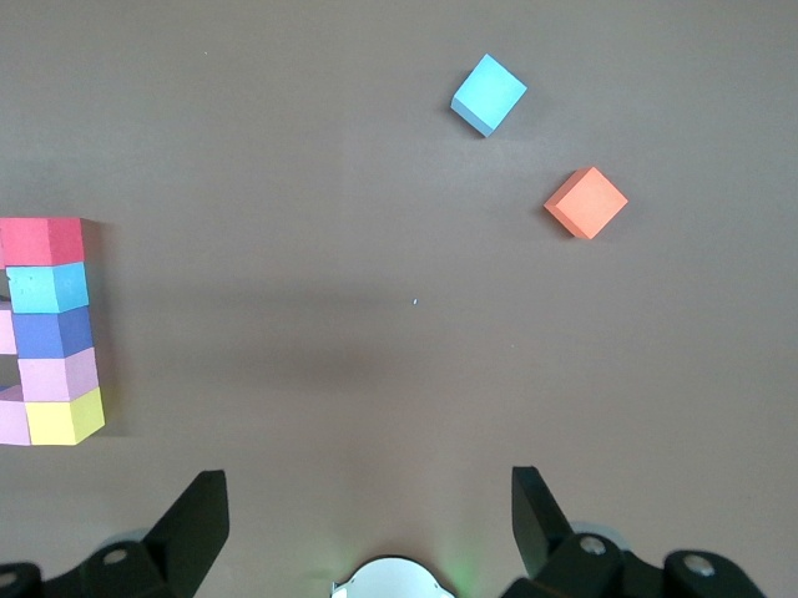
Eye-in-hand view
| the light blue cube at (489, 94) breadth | 5.9 centimeters |
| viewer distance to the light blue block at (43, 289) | 60.1 centimeters |
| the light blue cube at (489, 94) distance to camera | 54.4 centimeters |
